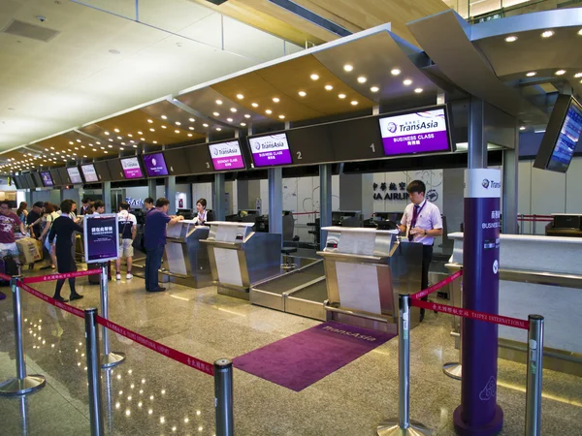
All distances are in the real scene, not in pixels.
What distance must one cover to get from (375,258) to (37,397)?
352cm

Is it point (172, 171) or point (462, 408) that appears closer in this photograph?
point (462, 408)

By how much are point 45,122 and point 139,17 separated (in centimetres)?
991

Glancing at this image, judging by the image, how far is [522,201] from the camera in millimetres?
14156

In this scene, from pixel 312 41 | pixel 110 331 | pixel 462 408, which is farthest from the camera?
pixel 312 41

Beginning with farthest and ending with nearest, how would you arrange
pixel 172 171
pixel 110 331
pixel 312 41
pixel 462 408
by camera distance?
pixel 172 171, pixel 312 41, pixel 110 331, pixel 462 408

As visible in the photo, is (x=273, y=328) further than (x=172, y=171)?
No

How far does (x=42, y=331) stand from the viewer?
5129mm

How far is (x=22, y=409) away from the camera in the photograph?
3205 millimetres

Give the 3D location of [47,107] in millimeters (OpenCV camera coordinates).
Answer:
(-6806, -3098, 11359)

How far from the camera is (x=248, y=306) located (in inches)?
246

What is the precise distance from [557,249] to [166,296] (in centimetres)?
566

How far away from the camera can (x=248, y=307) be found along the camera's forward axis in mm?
6184

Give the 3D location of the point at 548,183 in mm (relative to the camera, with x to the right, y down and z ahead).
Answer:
(8588, -1148, 13578)

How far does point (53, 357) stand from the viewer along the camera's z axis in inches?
168

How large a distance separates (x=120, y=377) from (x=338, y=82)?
4324 millimetres

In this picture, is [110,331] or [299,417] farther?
[110,331]

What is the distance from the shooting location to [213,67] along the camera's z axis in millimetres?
8039

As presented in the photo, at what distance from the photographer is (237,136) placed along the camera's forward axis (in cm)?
865

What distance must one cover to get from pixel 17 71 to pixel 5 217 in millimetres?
3182

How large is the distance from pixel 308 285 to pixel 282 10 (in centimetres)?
394

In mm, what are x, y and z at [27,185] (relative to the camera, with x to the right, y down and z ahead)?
(-13350, -1647, 20641)

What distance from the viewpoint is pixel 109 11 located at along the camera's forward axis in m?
5.59
